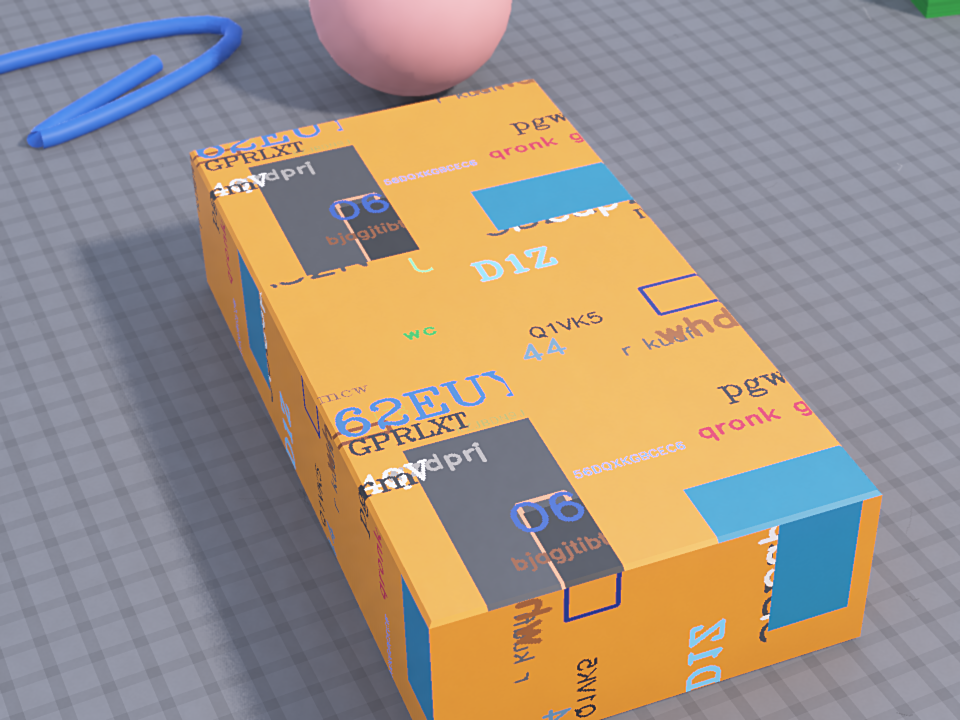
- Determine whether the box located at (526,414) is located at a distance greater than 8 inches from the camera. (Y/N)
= Y
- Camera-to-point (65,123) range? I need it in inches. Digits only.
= 19.8
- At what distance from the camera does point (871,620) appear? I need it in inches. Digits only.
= 14.1
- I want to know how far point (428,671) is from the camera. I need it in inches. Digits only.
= 12.4
